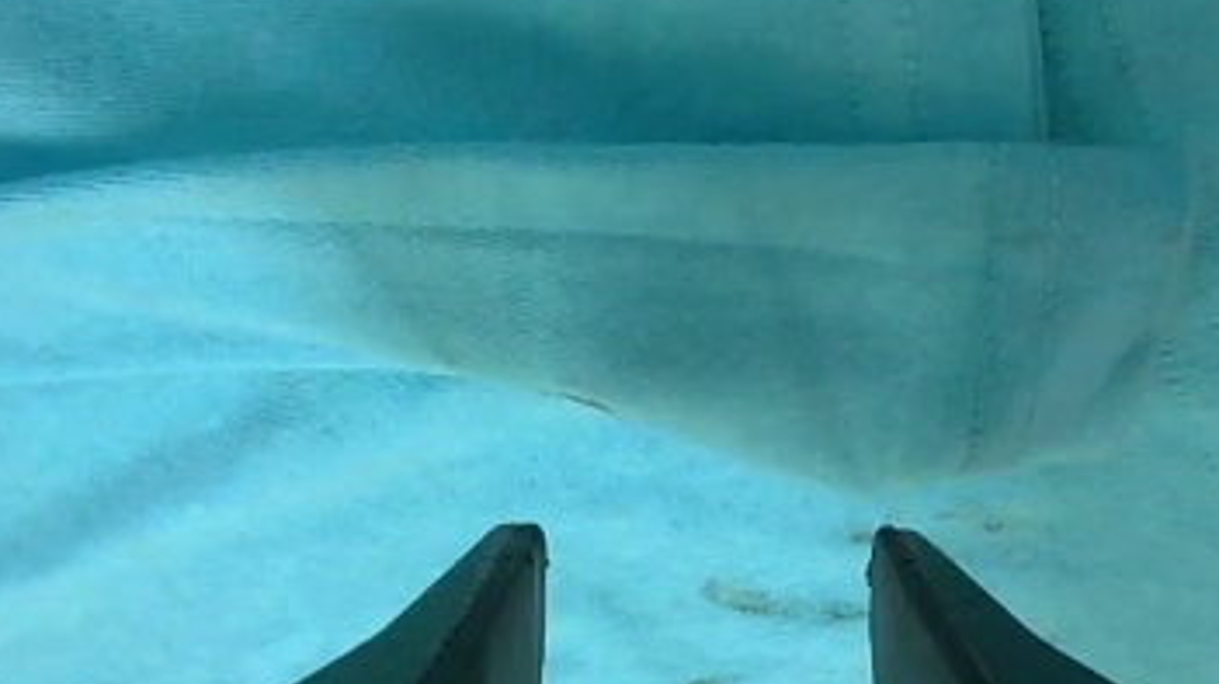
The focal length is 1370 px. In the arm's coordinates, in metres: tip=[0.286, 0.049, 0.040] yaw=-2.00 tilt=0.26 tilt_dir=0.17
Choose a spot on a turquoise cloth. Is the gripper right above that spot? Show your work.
Turquoise cloth: pixel (300, 60)
Going straight down, the gripper lands at: (736, 407)
Error right in the image ≈ -0.048 m
Error up in the image ≈ 0.044 m
Image right, in the arm's axes = (cos(yaw), sin(yaw)) = (cos(-2.00), sin(-2.00)) = (-0.416, -0.909)
Image up, in the arm's axes = (-sin(yaw), cos(yaw)) = (0.909, -0.416)
Move = error right * image right + error up * image up = -0.048 * (-0.416, -0.909) + 0.044 * (0.909, -0.416) = (0.060, 0.025) m
Goal = tip + move = (0.286, 0.049) + (0.060, 0.025) = (0.346, 0.074) m
Distance to move = sqrt(0.060^2 + 0.025^2) = 0.065 m
Lined up (within 0.02 m)? 0.065 >= 0.02, so no
